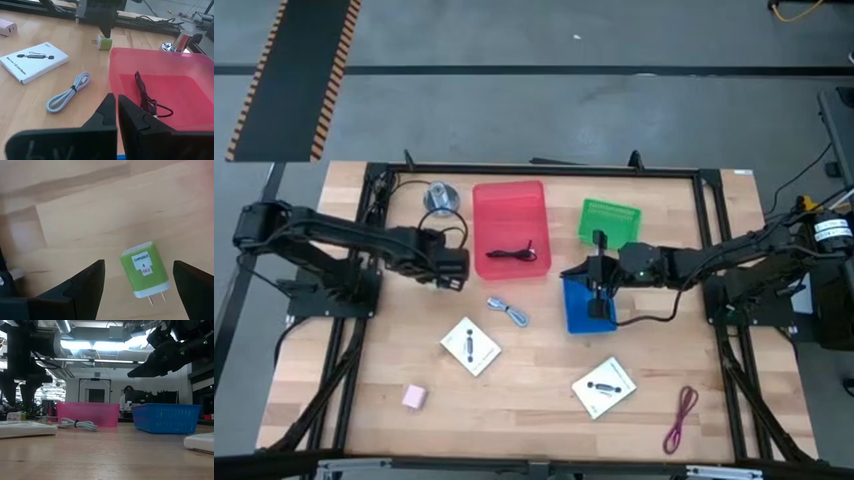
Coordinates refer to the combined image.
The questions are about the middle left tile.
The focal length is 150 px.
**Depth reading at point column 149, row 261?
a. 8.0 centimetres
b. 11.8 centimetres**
b

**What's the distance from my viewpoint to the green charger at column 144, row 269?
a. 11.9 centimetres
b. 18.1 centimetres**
a

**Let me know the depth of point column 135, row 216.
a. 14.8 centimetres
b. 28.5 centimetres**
a

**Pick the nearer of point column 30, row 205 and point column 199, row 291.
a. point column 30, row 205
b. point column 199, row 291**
b

